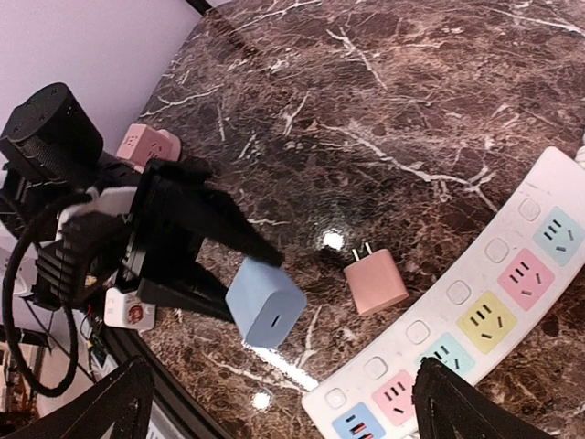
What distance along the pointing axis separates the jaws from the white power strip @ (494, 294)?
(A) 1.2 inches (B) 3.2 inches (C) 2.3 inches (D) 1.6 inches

B

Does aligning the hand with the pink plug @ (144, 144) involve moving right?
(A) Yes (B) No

B

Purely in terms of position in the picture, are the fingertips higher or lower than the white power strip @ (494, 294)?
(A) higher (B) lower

B

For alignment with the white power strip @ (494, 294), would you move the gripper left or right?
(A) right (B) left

A

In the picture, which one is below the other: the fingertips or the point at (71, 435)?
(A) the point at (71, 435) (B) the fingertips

A

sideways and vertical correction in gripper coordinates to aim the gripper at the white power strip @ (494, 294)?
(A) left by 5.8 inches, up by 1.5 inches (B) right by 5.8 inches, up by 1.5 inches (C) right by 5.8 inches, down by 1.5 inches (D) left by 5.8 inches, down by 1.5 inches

C

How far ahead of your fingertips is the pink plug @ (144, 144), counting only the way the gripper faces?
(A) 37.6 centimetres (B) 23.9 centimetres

A

